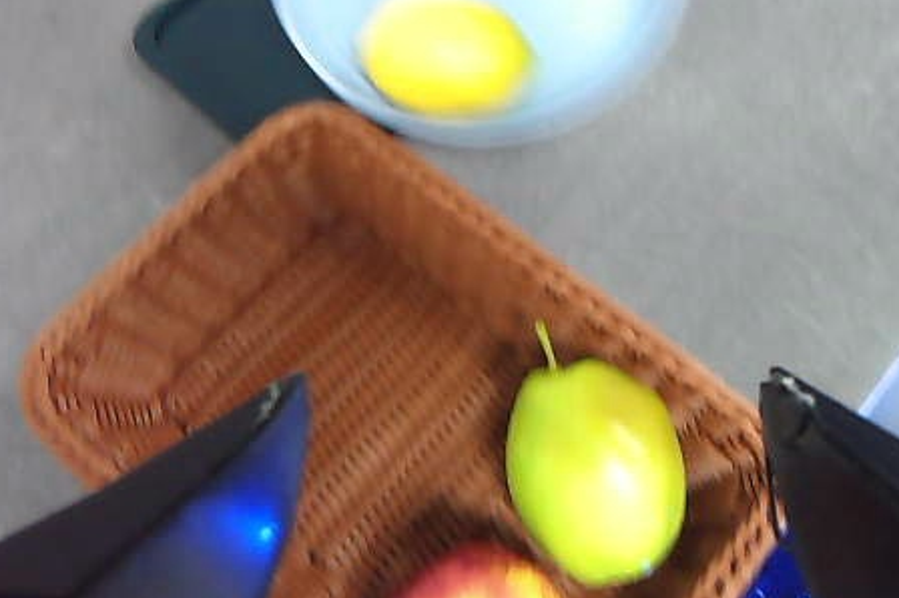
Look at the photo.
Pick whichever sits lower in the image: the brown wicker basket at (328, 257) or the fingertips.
The fingertips
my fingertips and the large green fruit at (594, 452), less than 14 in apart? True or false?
True
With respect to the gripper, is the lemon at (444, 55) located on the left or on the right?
Left
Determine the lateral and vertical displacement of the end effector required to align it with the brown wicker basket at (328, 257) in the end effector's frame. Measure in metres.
Left by 0.109 m; down by 0.113 m
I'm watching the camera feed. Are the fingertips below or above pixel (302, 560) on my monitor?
Above
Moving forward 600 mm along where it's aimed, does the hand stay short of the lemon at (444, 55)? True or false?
False
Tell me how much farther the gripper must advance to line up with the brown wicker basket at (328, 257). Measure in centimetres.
Approximately 32.1 cm
